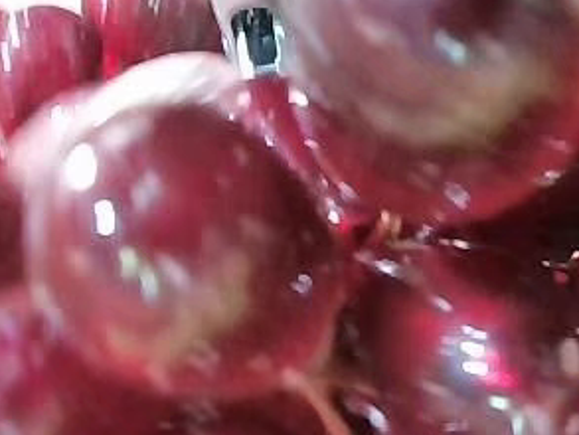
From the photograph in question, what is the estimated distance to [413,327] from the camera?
7.3 cm

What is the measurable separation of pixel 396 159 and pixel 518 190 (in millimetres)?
17

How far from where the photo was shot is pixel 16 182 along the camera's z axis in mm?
98

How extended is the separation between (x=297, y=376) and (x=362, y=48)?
0.041 metres

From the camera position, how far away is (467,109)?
66 mm

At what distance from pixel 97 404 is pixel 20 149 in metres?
0.048

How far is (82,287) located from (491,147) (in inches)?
1.91

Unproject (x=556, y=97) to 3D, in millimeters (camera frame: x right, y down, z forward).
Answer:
(28, -13, 61)

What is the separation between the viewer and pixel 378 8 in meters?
0.067

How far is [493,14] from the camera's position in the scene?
0.058 metres

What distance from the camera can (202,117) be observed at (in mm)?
77

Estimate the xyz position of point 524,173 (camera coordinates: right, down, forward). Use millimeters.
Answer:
(28, -5, 70)

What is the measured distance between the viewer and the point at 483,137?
67 mm

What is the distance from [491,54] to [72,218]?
0.050 m

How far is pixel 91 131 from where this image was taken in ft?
0.253

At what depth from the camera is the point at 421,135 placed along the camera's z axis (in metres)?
0.073

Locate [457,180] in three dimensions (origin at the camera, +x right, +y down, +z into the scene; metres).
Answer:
(0.021, -0.005, 0.075)
